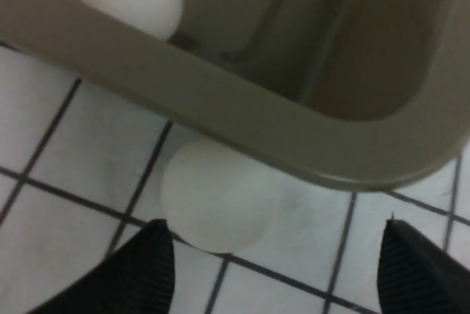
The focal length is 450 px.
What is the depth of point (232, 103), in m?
0.091
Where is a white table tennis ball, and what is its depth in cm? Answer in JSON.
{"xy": [220, 194], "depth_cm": 17.5}
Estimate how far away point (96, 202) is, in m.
0.167
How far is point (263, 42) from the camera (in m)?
0.200
